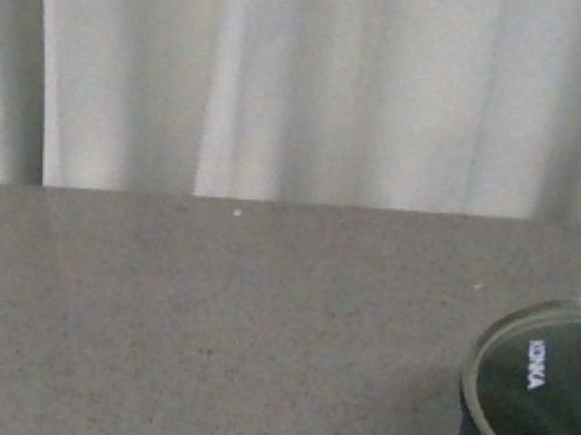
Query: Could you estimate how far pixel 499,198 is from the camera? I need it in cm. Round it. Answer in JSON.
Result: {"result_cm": 75}
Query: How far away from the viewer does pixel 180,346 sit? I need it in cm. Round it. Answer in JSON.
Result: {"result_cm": 55}
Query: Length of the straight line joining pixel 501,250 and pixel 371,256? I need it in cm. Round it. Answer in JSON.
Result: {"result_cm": 10}
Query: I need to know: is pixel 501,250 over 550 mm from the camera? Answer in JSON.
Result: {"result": true}
